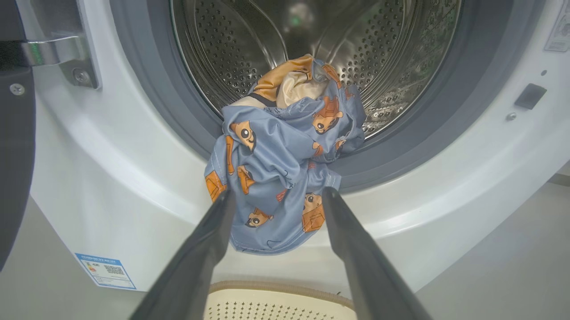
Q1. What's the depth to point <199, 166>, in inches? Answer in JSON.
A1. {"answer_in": 8.9}

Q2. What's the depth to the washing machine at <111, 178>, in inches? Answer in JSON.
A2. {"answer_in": 8.1}

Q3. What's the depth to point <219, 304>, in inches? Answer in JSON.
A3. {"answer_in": 12.0}

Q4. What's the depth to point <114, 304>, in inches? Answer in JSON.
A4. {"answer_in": 14.0}

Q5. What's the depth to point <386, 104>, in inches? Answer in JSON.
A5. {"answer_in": 18.0}

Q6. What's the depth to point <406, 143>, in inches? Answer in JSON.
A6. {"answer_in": 9.3}

